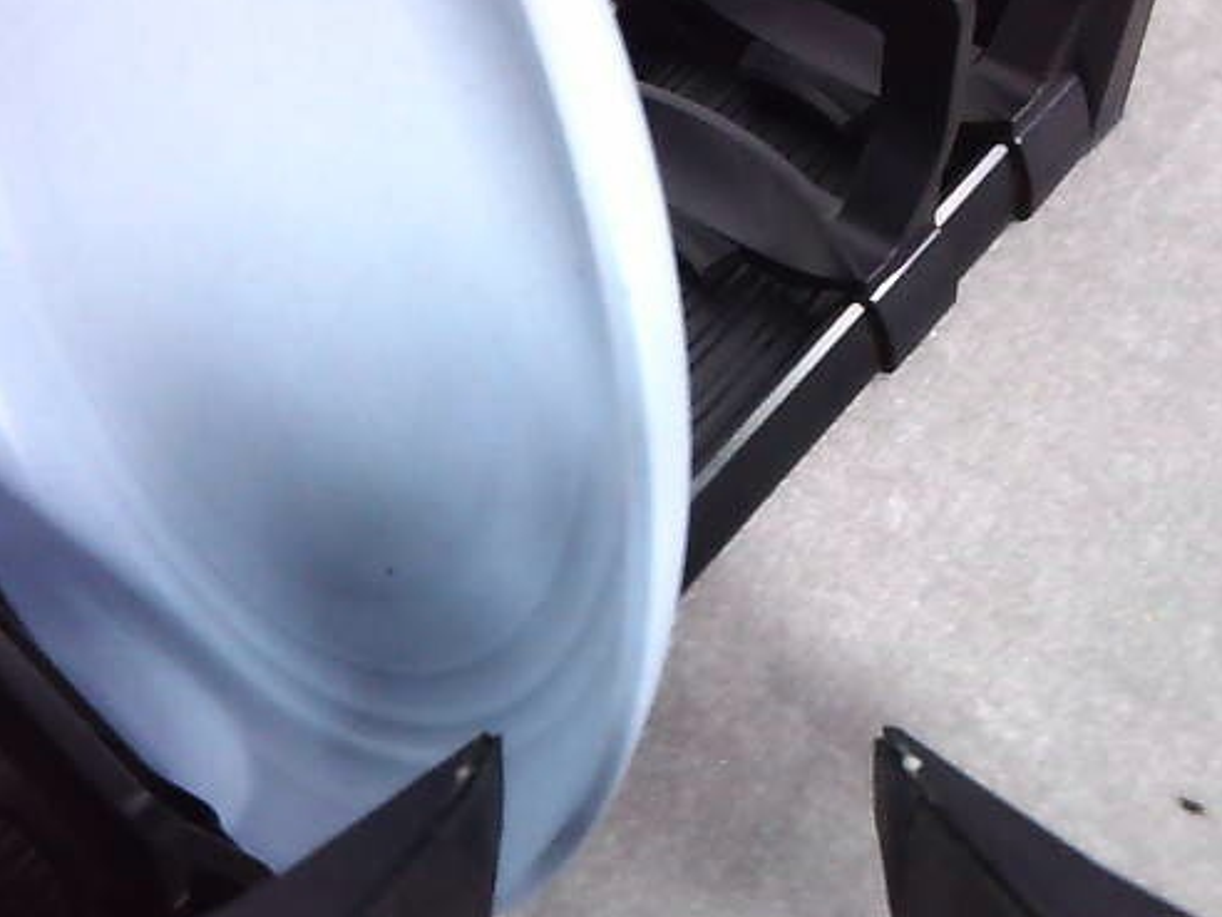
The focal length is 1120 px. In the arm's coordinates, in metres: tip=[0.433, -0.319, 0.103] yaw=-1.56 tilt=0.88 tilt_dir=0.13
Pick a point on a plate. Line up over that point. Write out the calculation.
Plate: at (286, 354)
Spot straight below the gripper: (688, 771)
Error right in the picture ≈ -0.049 m
Error up in the picture ≈ 0.053 m
Picture right, in the arm's axes = (cos(yaw), sin(yaw)) = (cos(-1.56), sin(-1.56)) = (0.011, -1.000)
Picture up, in the arm's axes = (-sin(yaw), cos(yaw)) = (1.000, 0.011)
Move = error right · picture right + error up · picture up = -0.049 · (0.011, -1.000) + 0.053 · (1.000, 0.011) = (0.052, 0.050) m
Target = tip + move = (0.433, -0.319) + (0.052, 0.050) = (0.485, -0.269) m
Distance to move = √(0.052² + 0.050²) = 0.072 m
Lined up before moving (within 0.02 m)? 0.072 ≥ 0.02, so no
